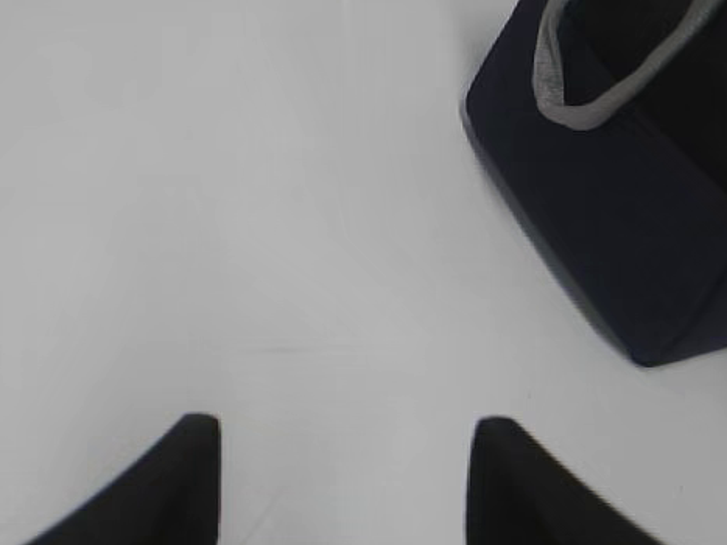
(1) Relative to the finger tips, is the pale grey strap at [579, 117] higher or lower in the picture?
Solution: higher
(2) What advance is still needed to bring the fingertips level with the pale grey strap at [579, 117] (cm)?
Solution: 30.7 centimetres
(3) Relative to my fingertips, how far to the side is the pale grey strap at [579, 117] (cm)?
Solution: right: 12.3 centimetres
